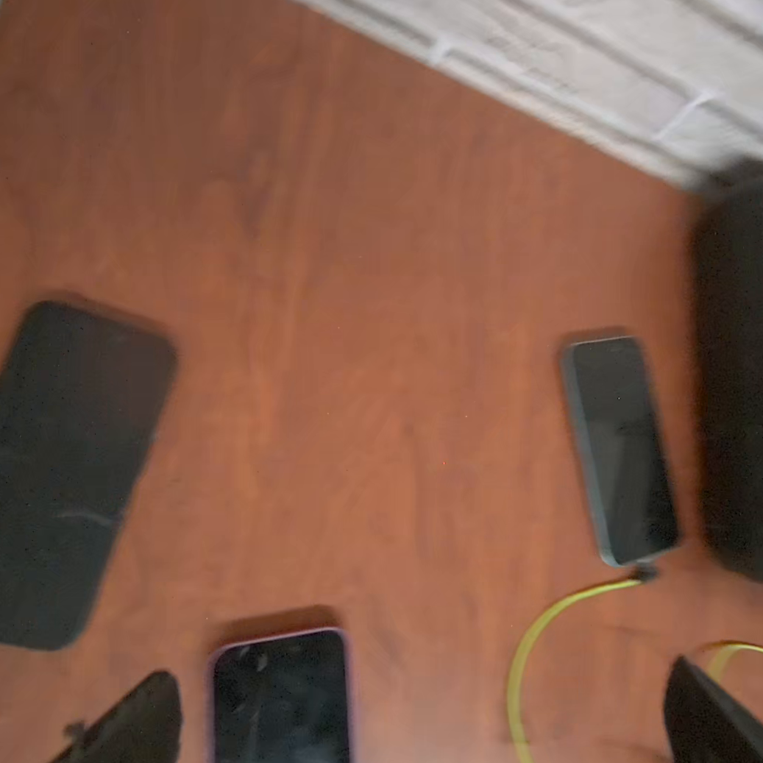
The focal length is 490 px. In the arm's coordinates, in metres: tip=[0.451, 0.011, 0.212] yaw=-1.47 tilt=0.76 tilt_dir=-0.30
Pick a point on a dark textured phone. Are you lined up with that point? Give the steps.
Dark textured phone: pixel (18, 548)
Where the gripper would land if lowered vertically: (306, 575)
Error right in the picture ≈ -0.135 m
Error up in the picture ≈ 0.017 m
Picture right, in the arm's axes = (cos(yaw), sin(yaw)) = (cos(-1.47), sin(-1.47)) = (0.101, -0.995)
Picture up, in the arm's axes = (-sin(yaw), cos(yaw)) = (0.995, 0.101)
Move = error right * picture right + error up * picture up = -0.135 * (0.101, -0.995) + 0.017 * (0.995, 0.101) = (0.003, 0.136) m
New position = tip + move = (0.451, 0.011) + (0.003, 0.136) = (0.454, 0.147) m
Length of the move = sqrt(0.003^2 + 0.136^2) = 0.136 m
Lined up (within 0.02 m)? 0.136 >= 0.02, so no
